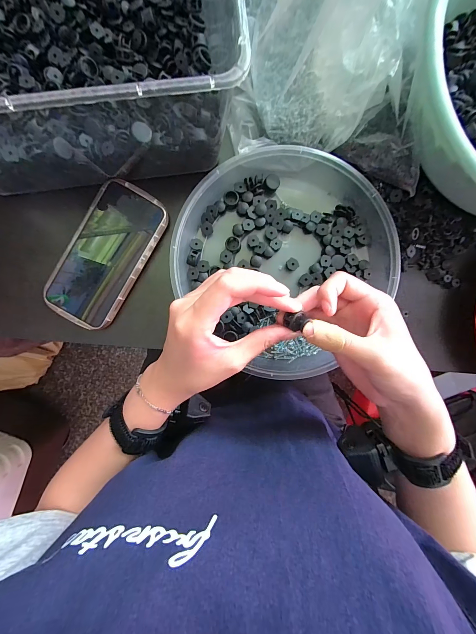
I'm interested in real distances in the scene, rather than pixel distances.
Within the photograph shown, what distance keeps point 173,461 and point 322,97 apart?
15.08 inches

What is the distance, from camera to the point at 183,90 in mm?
170

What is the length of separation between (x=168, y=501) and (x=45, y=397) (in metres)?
1.11

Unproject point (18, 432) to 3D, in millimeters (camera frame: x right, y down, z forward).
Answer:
(-773, 405, 960)

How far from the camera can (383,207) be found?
28.4cm

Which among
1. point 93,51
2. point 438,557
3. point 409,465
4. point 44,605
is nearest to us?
point 44,605

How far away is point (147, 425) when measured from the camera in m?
0.26

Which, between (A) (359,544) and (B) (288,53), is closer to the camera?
(A) (359,544)

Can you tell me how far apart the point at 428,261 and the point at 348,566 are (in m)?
0.31

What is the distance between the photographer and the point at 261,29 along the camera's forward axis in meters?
0.28

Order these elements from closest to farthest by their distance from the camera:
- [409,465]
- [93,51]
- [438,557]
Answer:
[438,557], [409,465], [93,51]

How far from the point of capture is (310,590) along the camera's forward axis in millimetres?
143

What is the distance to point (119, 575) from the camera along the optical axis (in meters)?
0.14

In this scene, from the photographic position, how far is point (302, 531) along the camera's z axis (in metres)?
0.16

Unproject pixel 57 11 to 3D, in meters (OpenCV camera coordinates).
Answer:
(-0.178, -0.301, 0.269)

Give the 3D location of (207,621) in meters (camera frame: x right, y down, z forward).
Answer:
(-0.015, 0.148, 0.133)

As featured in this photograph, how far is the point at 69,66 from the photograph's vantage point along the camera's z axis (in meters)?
0.27

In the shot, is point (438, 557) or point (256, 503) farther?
point (438, 557)

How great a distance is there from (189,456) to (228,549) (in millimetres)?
81

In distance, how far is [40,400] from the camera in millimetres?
1018

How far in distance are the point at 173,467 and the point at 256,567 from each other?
0.09 m

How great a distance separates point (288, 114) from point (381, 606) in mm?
383
